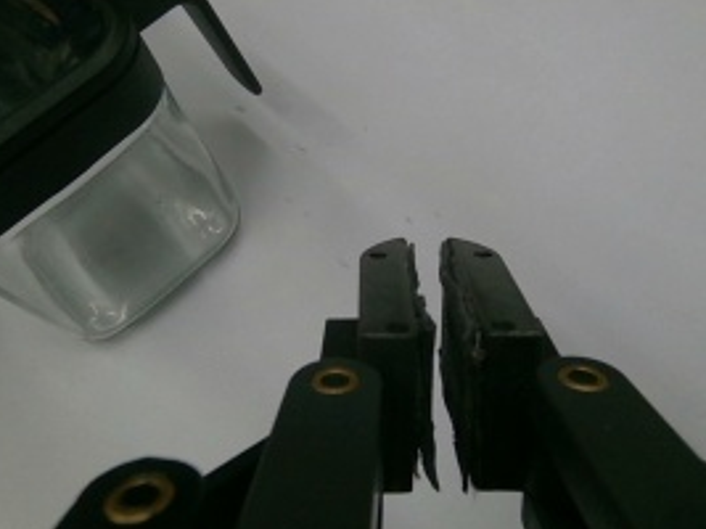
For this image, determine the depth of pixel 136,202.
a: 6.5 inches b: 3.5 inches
a
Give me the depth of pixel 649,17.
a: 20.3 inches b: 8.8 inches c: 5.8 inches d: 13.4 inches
b
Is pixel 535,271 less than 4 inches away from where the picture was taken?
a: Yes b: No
b
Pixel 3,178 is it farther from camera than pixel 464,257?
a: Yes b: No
a
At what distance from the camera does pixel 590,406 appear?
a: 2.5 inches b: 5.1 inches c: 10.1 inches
a
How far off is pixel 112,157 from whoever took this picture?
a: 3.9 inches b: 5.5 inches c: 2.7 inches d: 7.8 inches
b
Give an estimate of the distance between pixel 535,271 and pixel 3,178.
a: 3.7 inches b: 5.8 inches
b
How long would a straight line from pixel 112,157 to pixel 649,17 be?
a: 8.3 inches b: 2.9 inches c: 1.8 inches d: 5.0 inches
a
